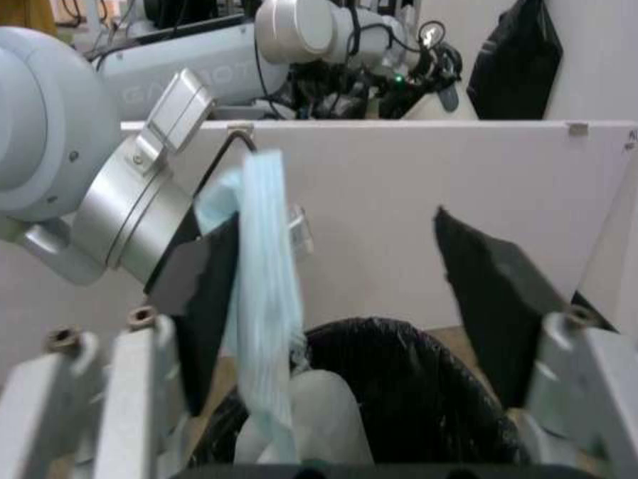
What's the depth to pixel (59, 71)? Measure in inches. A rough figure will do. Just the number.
9

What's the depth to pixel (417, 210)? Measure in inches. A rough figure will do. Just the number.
28

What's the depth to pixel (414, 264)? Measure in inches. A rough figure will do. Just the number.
30

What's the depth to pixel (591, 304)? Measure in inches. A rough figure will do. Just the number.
35

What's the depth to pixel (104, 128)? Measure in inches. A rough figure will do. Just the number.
10

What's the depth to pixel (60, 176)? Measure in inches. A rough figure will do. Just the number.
9

